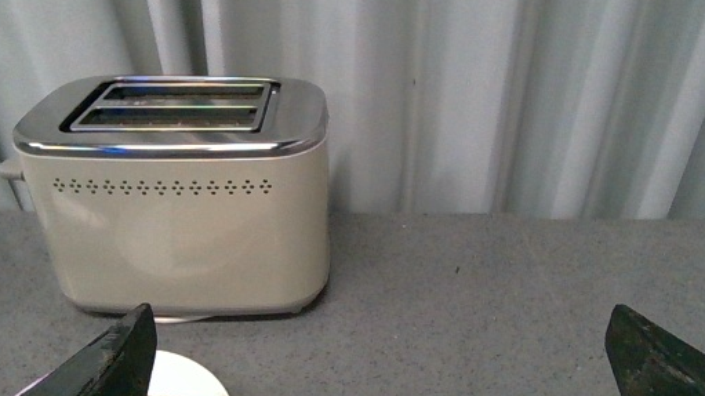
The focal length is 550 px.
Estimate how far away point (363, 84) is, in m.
0.583
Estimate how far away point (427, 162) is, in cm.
65.3
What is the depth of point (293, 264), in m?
0.465
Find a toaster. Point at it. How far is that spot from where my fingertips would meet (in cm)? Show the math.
Where the fingertips would meet: at (367, 319), depth ~ 10.0 cm
Toaster: at (178, 188), depth ~ 41.7 cm
Ahead = object depth - fingertip depth = 41.7 - 10.0 = 31.7 cm
Right of the fingertips ~ -11.9 cm
Down from the fingertips ~ -2.8 cm
Straight-line distance = sqrt(ahead**2 + right**2 + down**2) = sqrt(31.7**2 + (-11.9)**2 + (-2.8)**2) = 34.0 cm
